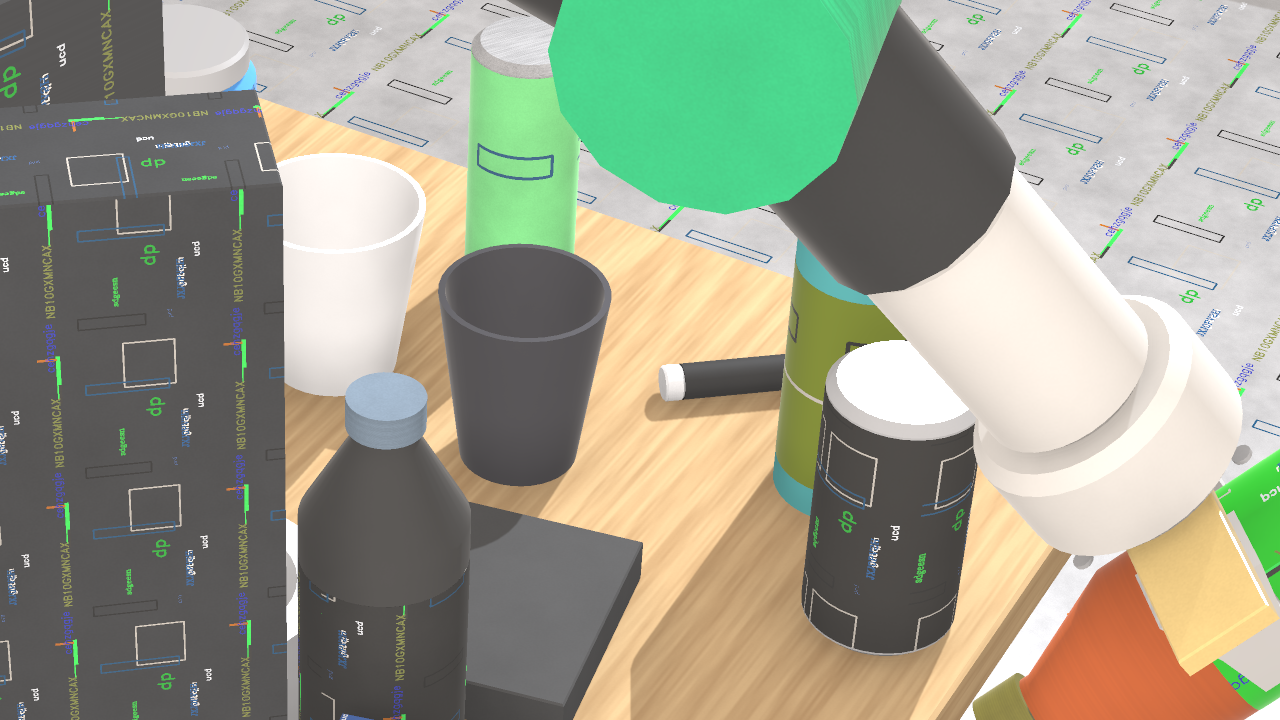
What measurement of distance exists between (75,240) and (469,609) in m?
0.364

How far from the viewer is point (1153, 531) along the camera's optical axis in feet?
2.394

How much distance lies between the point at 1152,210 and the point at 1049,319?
228.7cm

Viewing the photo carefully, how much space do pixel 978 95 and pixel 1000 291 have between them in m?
2.437

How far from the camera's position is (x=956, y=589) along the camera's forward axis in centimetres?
133.2

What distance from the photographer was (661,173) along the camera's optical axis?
654 millimetres

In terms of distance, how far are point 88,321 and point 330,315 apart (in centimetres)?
41.6

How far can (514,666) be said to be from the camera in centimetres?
128.2

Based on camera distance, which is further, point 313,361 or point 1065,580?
point 1065,580

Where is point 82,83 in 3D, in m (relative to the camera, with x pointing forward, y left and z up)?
(1.244, 0.219, 0.109)

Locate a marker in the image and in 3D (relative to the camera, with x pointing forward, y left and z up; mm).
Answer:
[721, 377], at (1465, -38, -8)

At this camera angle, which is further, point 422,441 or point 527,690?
point 527,690

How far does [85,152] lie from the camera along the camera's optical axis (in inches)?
39.57

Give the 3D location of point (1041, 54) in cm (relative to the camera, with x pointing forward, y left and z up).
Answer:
(317.8, -40.3, 30.7)

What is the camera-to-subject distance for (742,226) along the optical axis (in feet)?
9.480

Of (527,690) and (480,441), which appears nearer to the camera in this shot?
(527,690)

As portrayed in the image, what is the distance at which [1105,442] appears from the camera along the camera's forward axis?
71.9 cm

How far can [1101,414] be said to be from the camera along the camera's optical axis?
0.718 m

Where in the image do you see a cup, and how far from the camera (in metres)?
(346, 286), 1.413 metres
